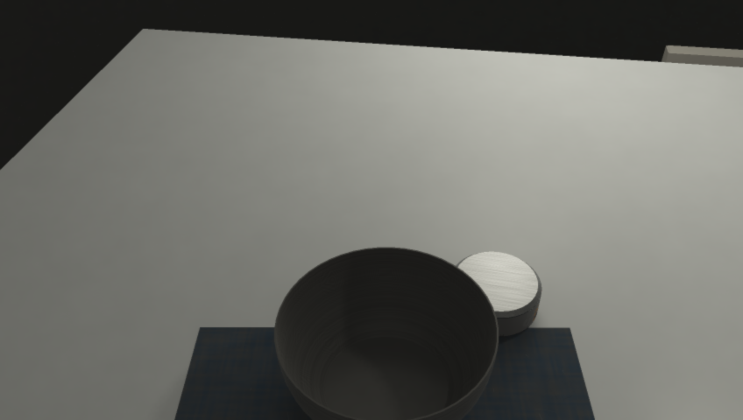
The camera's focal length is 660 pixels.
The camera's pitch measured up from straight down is 50°.
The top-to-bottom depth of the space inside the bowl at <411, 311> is 82 millimetres.
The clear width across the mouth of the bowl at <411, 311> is 172 millimetres.
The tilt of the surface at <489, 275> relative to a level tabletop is 0°.
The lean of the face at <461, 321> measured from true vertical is 23°.
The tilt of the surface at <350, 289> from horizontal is 71°.
